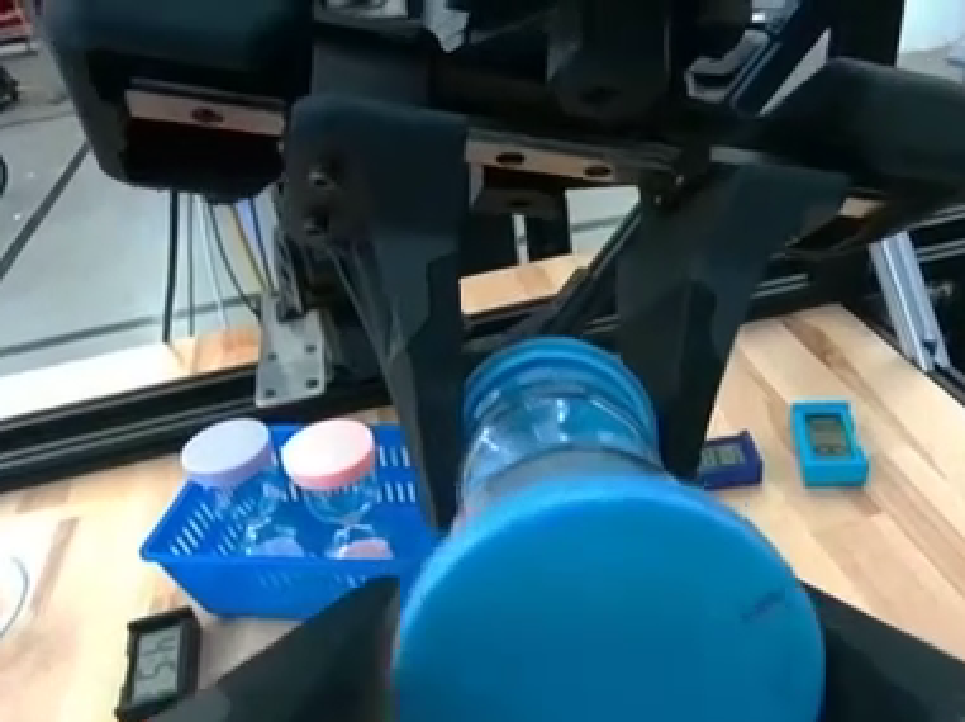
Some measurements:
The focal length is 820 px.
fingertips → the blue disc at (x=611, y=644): 2.7 centimetres
